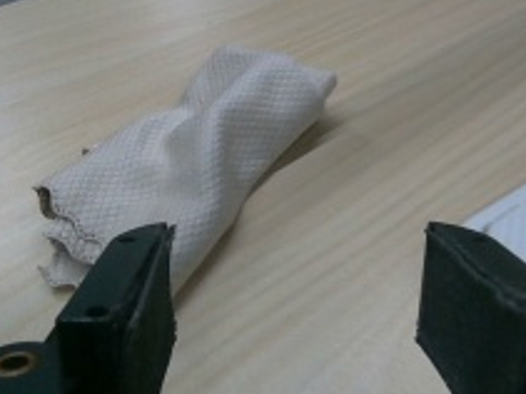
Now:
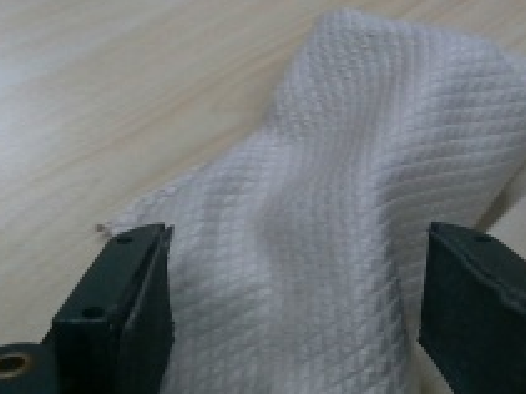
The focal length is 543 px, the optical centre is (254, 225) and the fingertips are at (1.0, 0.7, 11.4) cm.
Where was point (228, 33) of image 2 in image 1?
[170, 67]
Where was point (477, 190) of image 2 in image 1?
[283, 135]
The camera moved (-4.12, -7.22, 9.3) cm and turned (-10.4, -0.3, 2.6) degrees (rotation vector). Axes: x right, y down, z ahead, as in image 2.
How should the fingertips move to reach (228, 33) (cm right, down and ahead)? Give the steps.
Match in image 1: (170, 67)
Lens distortion: small
Without the rotation = (170, 67) rotated by (10.4, 0.3, -2.6) degrees = (157, -43)
Disparity in y = -43 − 33 = -76 px
Pixels from centre = -43 − 225 = -268 px
Depth = (focal length × move down − pixels from centre × move ahead) / disparity = (543 × (-7.22) − (-268) × 9.3) / (-76) = (-3920.46 − (-2492.4)) / (-76) = -1428.06 / (-76) = 18.8 cm
Right of the camera = (x − centre x) × depth / focal length = (228 − 254) × 18.8 / 543 = -0.9 cm
Down from the camera = (y − centre y) × depth / focal length = (33 − 225) × 18.8 / 543 = -6.6 cm
From the fingertips = (right, down, depth) − fingertips = (-0.9, -6.6, 18.8) − (1.0, 0.7, 11.4) = (-1.9, -7.3, 7.4) cm
Between the fingers? no
